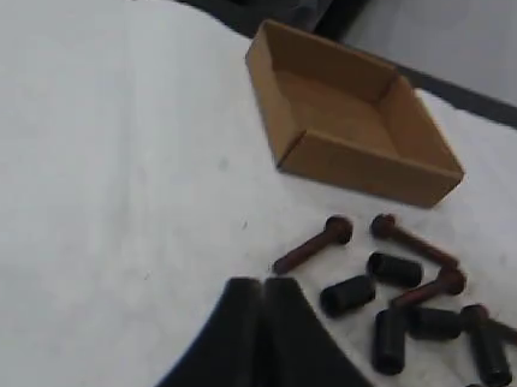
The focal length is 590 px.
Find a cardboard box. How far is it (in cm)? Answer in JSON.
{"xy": [349, 124], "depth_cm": 53.1}
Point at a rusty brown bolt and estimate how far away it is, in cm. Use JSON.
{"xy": [338, 228], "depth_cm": 38.6}
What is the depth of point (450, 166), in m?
0.49
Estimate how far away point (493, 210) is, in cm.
54.3
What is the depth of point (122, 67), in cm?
42.7
